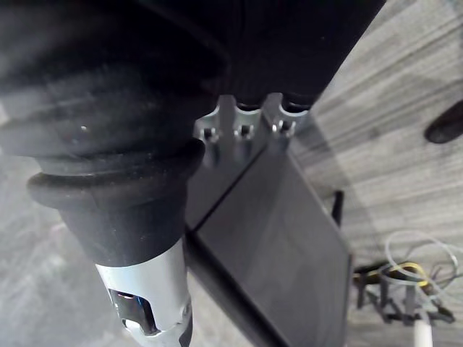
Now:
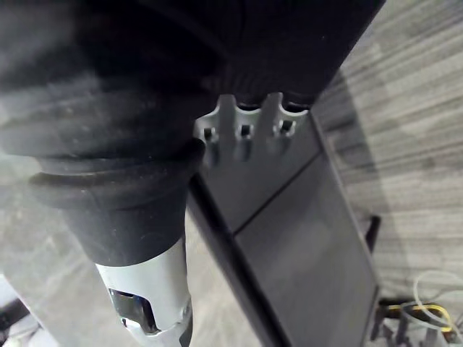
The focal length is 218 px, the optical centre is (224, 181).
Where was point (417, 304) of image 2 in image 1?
[392, 266]
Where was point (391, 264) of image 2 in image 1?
[362, 233]
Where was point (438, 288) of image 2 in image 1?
[408, 246]
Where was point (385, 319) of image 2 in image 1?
[367, 286]
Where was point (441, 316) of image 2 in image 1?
[416, 271]
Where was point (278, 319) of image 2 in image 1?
[257, 307]
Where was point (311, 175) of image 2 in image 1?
[268, 160]
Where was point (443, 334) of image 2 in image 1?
[422, 288]
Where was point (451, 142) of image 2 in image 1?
[389, 110]
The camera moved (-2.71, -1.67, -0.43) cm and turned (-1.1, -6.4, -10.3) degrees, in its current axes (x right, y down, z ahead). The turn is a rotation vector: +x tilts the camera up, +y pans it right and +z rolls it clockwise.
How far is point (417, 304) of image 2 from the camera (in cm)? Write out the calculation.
Match in image 1: (392, 266)
Lens distortion: small
With the camera's turn undone = (392, 266) rotated by (1.1, 6.4, 10.3) degrees = (413, 302)
Parallax in x = 413 - 417 = -4 px, too small to triangulate
Estimated depth ≈ 71.1 cm
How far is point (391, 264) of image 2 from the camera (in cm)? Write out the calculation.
Match in image 1: (362, 233)
Lens distortion: small
With the camera's turn undone = (362, 233) rotated by (1.1, 6.4, 10.3) degrees = (385, 260)
Parallax in x = 385 - 391 = -6 px, too small to triangulate
Estimated depth ≈ 72.3 cm
